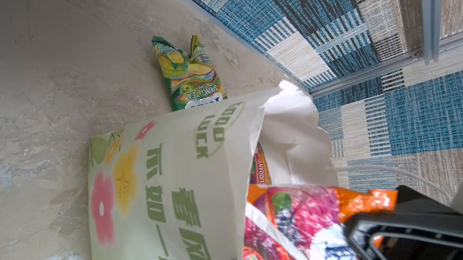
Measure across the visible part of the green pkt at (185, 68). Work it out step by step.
Actual size ≈ 9.8 cm
Edges: (163, 76), (211, 60)
Size in pixels = √((211 - 163)² + (76 - 60)²) = 51 px
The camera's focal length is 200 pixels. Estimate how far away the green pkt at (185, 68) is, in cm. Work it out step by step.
Distance = focal length · actual size / size in pixels = 200 · 9.8 / 51 = 38.4 cm
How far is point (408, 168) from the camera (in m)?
0.654
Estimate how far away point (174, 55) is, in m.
0.342
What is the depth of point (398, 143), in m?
0.678
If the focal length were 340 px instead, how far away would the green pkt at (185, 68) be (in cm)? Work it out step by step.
Distance = focal length · actual size / size in pixels = 340 · 9.8 / 51 = 65.3 cm
